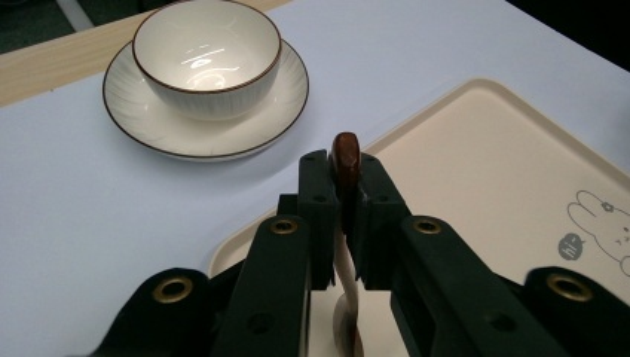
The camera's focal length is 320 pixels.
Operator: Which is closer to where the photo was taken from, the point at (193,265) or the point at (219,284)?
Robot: The point at (219,284).
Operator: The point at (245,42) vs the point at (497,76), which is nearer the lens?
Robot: The point at (245,42).
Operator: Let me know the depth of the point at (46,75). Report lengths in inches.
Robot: 13 inches.
